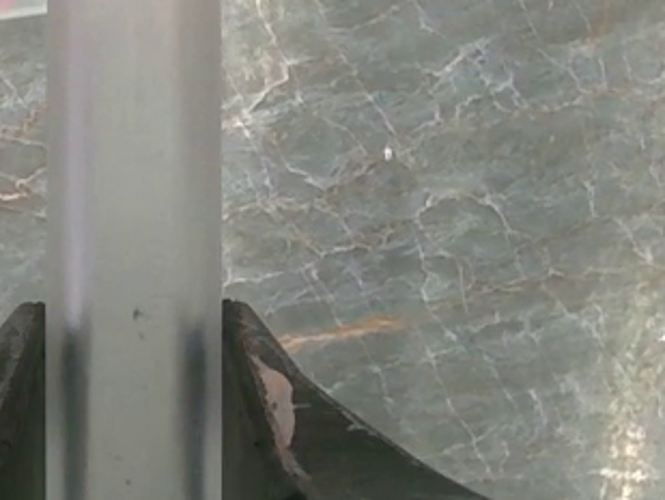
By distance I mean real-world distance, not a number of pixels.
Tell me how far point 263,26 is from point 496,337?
128 mm

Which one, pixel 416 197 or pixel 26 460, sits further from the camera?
pixel 416 197

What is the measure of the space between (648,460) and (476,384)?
0.216 ft

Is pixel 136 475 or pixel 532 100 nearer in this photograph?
pixel 136 475

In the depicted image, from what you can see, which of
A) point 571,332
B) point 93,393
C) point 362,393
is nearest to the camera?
point 93,393

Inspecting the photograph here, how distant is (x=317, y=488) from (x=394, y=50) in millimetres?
186

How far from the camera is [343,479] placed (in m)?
0.08

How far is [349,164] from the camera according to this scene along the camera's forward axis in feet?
0.89

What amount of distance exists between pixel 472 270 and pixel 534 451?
84mm

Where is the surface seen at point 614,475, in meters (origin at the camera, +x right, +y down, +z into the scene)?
(0.094, 0.077, 0.348)

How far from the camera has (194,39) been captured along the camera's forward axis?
4.96 inches

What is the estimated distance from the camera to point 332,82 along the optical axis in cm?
25.5

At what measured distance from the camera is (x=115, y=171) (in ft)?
0.40

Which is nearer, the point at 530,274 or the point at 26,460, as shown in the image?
the point at 26,460

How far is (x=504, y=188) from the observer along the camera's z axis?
0.28 meters

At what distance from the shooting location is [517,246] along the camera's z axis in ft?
0.94

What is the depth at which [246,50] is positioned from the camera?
0.820 ft

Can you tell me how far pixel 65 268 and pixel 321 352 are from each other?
7.95 inches

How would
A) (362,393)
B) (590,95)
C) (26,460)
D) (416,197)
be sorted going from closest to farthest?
1. (26,460)
2. (590,95)
3. (416,197)
4. (362,393)

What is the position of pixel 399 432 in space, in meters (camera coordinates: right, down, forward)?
(0.022, 0.064, 0.342)

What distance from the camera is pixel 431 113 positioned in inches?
10.25

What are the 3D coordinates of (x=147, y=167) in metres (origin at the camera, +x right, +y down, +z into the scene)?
(-0.025, -0.011, 0.123)
